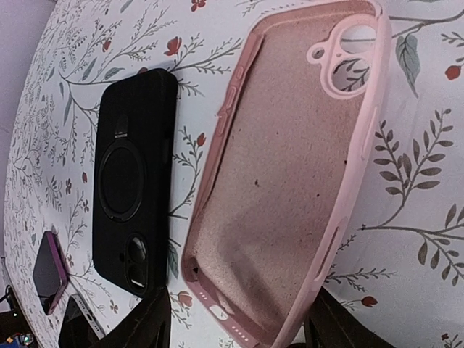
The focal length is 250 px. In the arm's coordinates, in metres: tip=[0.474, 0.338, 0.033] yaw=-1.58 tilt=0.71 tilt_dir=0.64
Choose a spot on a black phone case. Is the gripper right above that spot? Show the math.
Black phone case: pixel (138, 106)
Going straight down, the gripper lands at: (257, 282)
Gap right in the image ≈ -0.075 m
Gap up in the image ≈ 0.102 m
Image right, in the arm's axes = (cos(yaw), sin(yaw)) = (cos(-1.58), sin(-1.58)) = (-0.009, -1.000)
Image up, in the arm's axes = (-sin(yaw), cos(yaw)) = (1.000, -0.009)
Move = gap right × image right + gap up × image up = -0.075 × (-0.009, -1.000) + 0.102 × (1.000, -0.009) = (0.103, 0.074) m
New position = tip + move = (0.474, 0.338) + (0.103, 0.074) = (0.577, 0.412) m
Distance to move = √(0.103² + 0.074²) = 0.127 m
Lined up (within 0.02 m)? 0.127 ≥ 0.02, so no
